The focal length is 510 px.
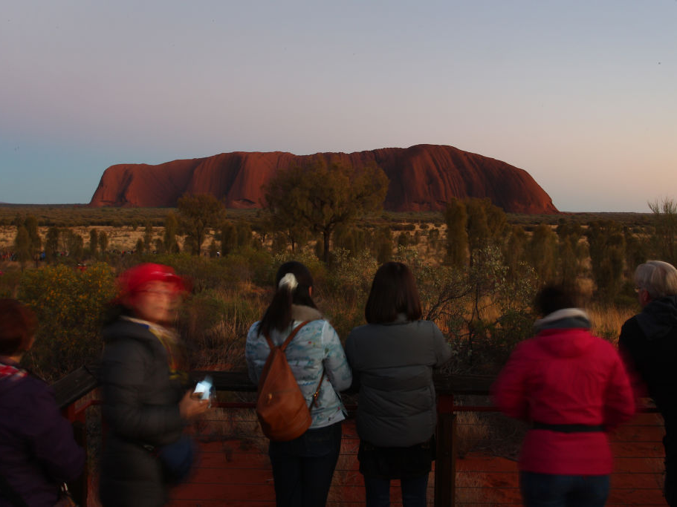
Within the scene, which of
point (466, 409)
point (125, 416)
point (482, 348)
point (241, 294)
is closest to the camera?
point (125, 416)

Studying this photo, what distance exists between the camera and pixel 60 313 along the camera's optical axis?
728 cm

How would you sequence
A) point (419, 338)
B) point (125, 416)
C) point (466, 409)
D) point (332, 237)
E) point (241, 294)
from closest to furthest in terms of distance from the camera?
point (125, 416) < point (419, 338) < point (466, 409) < point (241, 294) < point (332, 237)

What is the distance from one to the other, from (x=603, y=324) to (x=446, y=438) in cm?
912

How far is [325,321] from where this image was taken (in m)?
2.28

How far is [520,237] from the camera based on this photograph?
22663 millimetres

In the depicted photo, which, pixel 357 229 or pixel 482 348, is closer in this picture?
pixel 482 348

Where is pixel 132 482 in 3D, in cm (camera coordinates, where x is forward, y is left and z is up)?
(186, 74, -83)

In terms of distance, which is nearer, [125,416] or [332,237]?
[125,416]

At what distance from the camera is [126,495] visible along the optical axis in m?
1.85

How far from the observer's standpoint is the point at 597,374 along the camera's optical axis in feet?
6.40

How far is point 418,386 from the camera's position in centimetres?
228

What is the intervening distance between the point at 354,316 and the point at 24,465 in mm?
6973

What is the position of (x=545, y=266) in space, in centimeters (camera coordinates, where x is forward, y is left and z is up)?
(1913, -774, -47)

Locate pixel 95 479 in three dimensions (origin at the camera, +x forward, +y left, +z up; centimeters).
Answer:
(373, 176, -164)

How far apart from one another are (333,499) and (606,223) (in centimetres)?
3116

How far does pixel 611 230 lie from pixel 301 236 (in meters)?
13.8

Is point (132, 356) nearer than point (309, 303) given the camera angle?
Yes

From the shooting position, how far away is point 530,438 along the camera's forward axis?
2.01 m

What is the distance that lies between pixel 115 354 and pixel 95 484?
94.2 inches

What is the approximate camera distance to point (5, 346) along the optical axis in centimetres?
178

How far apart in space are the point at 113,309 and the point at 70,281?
6.34m

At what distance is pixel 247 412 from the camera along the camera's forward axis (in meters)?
6.09
